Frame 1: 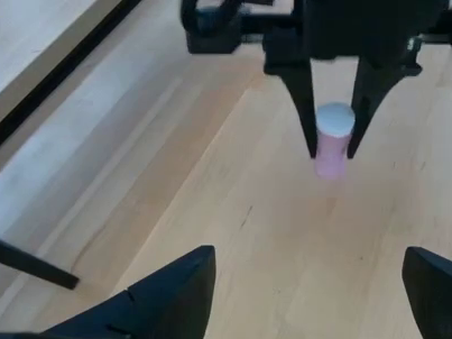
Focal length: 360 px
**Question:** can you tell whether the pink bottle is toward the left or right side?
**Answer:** Right

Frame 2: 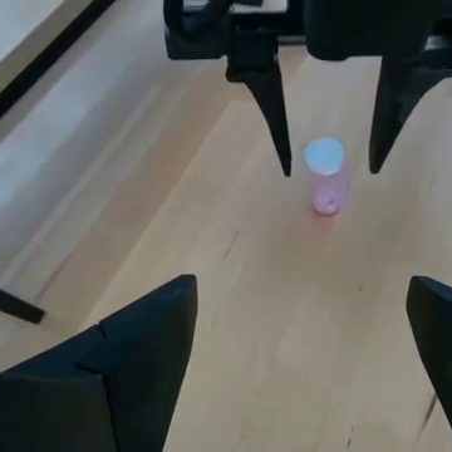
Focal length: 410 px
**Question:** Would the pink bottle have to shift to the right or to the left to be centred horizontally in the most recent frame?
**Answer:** Left

